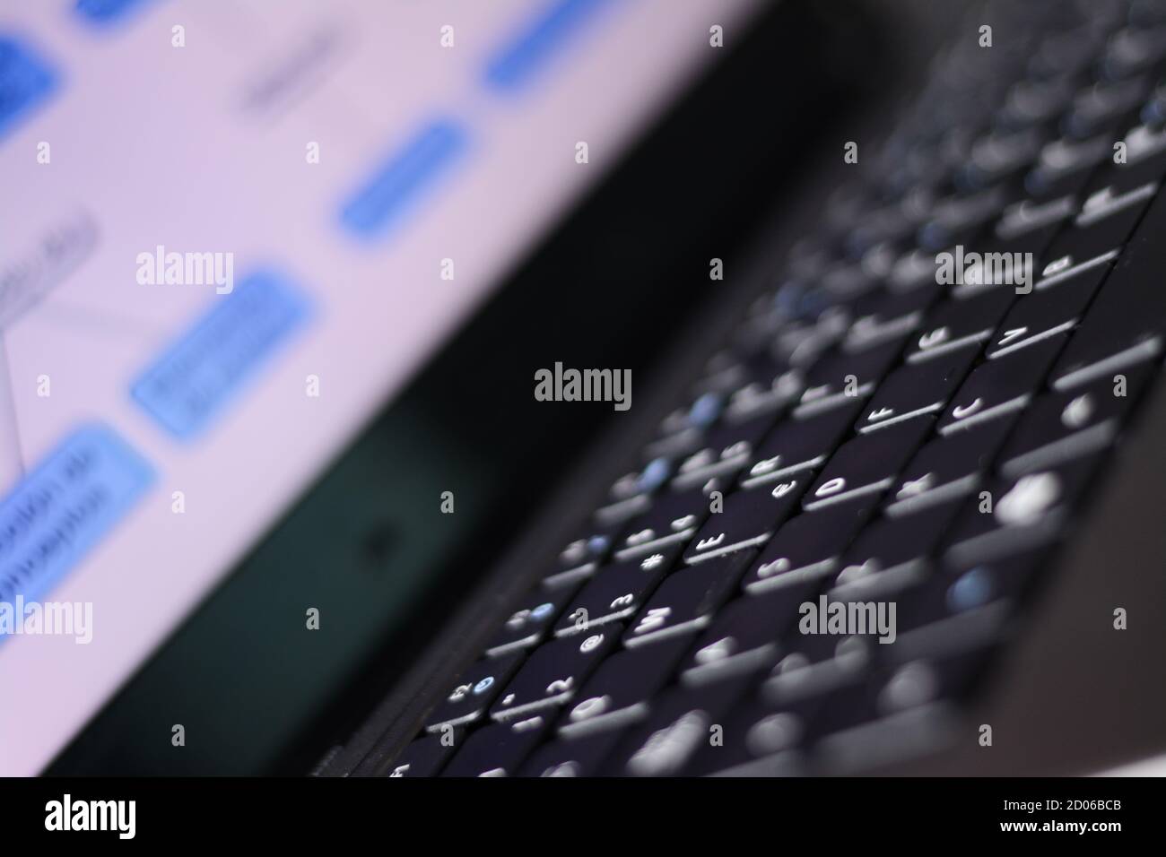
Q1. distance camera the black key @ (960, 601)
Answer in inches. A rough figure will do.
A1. 6 inches

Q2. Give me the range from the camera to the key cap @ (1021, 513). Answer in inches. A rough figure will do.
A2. 6 inches

